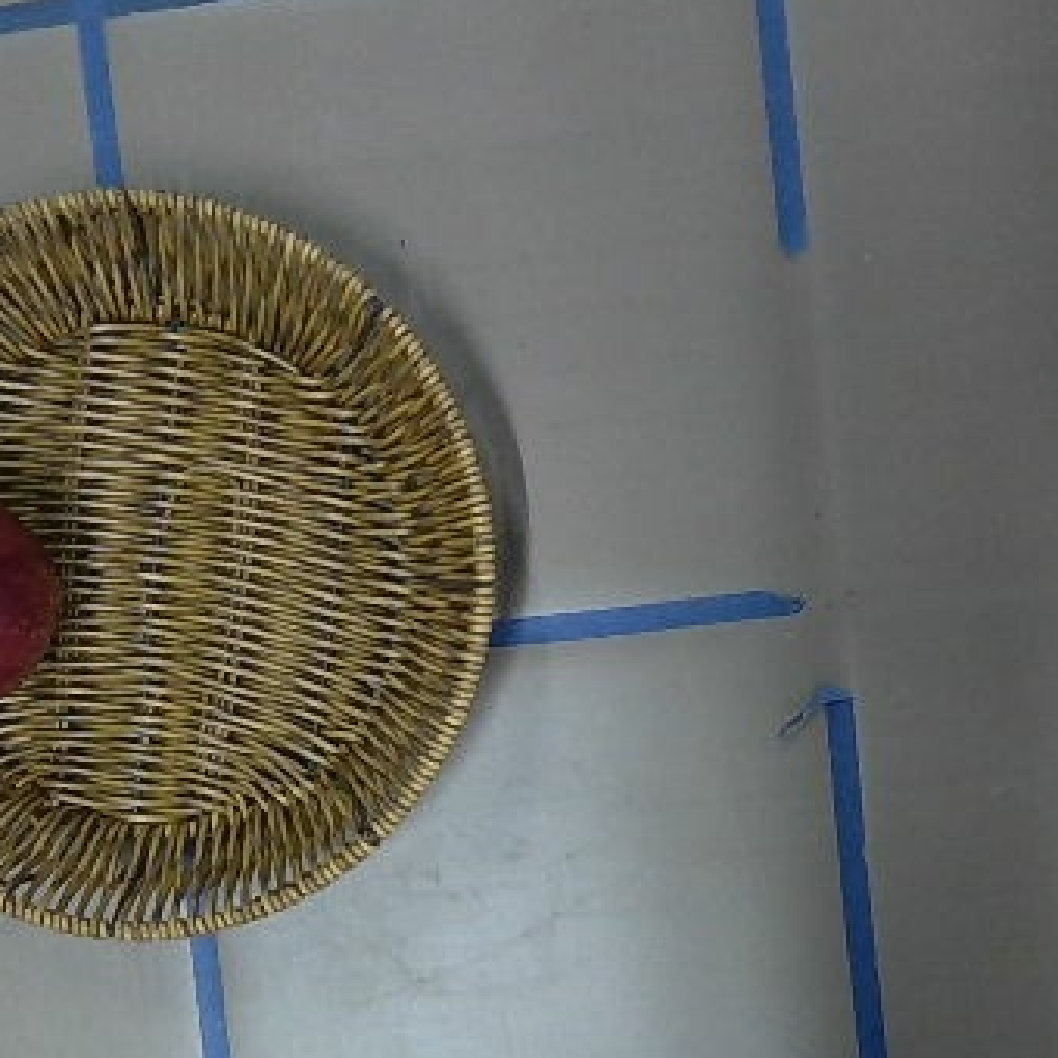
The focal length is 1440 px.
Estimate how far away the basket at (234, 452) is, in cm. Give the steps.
Actual size ≈ 25.1 cm
Opposite edges: (130, 191), (130, 938)
Apparent size = 938 - 191 = 747 px
Distance from the camera = focal length · actual size / apparent size = 1440 · 25.1 / 747 = 48.4 cm
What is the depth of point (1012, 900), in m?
0.511
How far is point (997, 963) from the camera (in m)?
0.512
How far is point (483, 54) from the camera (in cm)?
50.7
